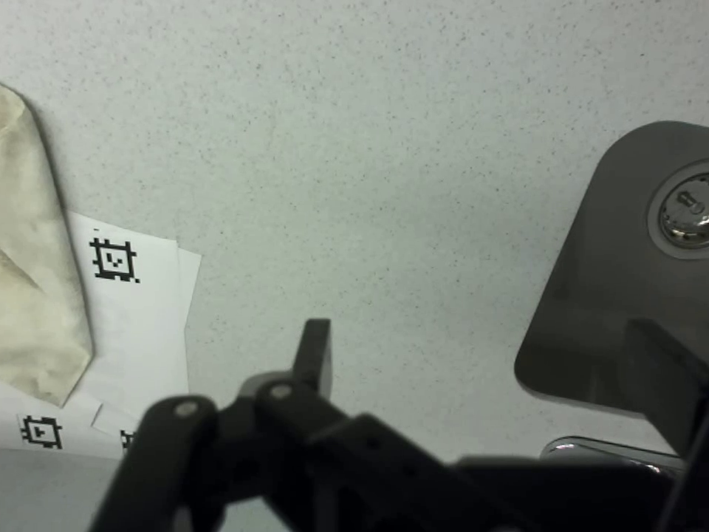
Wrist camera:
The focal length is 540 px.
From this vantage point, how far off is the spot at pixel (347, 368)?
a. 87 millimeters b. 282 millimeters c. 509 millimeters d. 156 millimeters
c. 509 millimeters
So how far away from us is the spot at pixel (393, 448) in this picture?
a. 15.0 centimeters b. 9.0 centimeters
b. 9.0 centimeters
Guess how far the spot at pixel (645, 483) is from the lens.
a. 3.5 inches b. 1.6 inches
a. 3.5 inches
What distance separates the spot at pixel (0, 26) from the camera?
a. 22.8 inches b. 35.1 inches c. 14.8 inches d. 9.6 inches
c. 14.8 inches
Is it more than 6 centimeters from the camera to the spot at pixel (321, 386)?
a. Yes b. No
a. Yes
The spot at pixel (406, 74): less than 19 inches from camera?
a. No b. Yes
b. Yes
